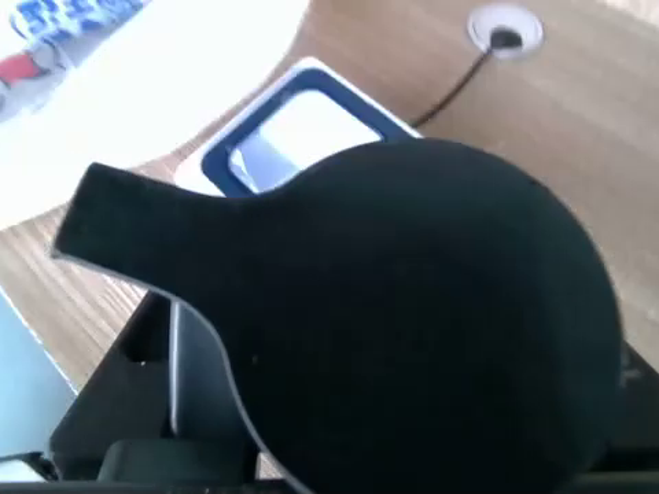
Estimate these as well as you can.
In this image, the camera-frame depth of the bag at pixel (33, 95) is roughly 32.9 centimetres.
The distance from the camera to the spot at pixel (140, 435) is 6.7 centimetres.
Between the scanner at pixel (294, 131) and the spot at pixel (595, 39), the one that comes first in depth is the scanner at pixel (294, 131).
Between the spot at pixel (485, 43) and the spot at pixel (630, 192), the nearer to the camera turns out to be the spot at pixel (630, 192).
